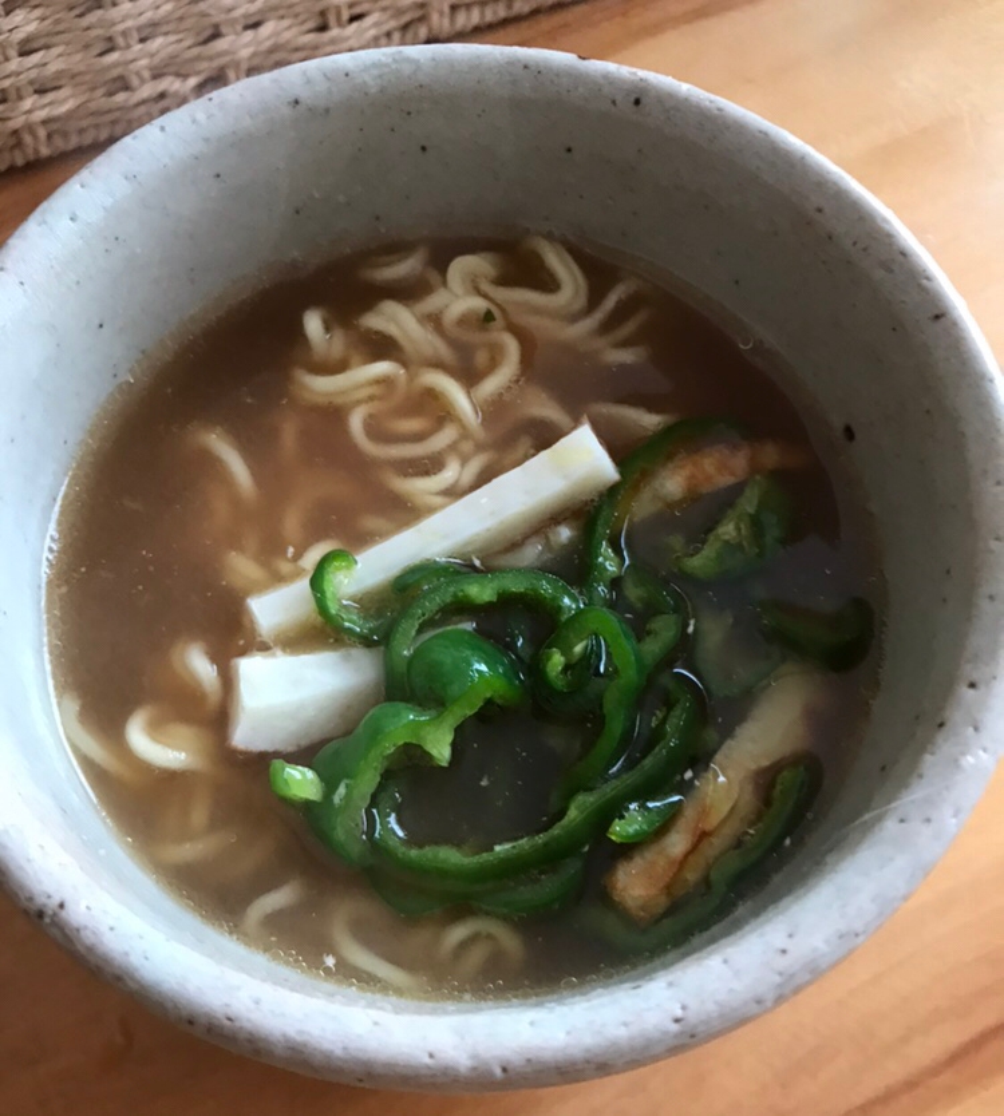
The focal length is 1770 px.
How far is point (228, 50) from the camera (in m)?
0.323
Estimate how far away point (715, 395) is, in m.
0.316
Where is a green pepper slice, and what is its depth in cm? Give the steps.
Position in the image: (548, 841)
Edges: (400, 870), (698, 731)
Span in the image = sqrt((698 - 400)**2 + (870 - 731)**2) = 329 px
Actual span ~ 5.0 cm
Depth = focal length * actual span / span in the image = 1770 * 5.0 / 329 = 26.9 cm
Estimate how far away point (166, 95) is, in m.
0.324
